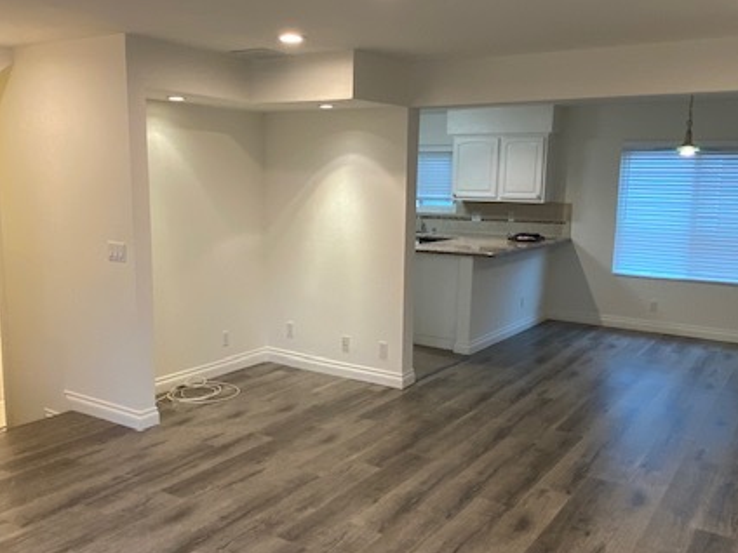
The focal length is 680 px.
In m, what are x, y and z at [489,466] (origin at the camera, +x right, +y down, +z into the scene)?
(0.70, 1.11, 3.97)

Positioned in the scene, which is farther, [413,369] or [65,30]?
[413,369]

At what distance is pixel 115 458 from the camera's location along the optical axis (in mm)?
3966

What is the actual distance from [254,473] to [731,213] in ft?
18.9

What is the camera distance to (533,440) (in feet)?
14.4

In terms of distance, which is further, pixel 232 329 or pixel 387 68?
pixel 232 329

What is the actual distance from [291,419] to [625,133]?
16.7ft

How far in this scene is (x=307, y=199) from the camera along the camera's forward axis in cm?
570

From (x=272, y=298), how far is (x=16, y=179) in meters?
2.24

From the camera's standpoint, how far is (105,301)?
14.5ft

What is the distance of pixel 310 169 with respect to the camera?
5.65m

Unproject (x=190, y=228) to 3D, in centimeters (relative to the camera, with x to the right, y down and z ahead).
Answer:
(-138, -37, 528)

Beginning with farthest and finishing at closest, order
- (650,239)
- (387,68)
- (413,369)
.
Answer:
(650,239) > (413,369) > (387,68)

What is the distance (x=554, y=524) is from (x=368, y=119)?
10.7ft

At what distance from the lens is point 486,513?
3.40 metres

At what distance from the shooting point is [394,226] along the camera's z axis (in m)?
5.31

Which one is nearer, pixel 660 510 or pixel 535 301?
pixel 660 510

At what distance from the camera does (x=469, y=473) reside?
387 centimetres

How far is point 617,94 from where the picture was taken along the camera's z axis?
4.28 meters

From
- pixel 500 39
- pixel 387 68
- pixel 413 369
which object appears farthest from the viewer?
pixel 413 369

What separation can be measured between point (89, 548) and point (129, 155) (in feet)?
7.44

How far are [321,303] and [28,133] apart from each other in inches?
99.6

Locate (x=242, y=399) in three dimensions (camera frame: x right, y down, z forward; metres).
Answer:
(-0.94, 0.92, 5.09)
